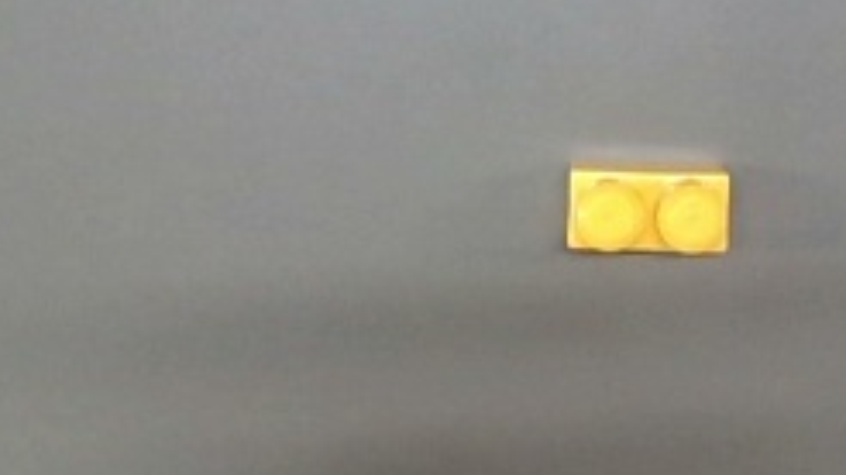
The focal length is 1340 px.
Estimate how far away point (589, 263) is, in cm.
55.9
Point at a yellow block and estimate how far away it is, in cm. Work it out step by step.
Pixel: (627, 211)
Edges: (569, 211), (727, 211)
Size in the image = 727 - 569 = 158 px
Real size ≈ 6.0 cm
Distance = focal length * real size / size in the image = 1340 * 6.0 / 158 = 50.9 cm
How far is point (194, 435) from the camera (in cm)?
57.0
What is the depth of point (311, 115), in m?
0.553
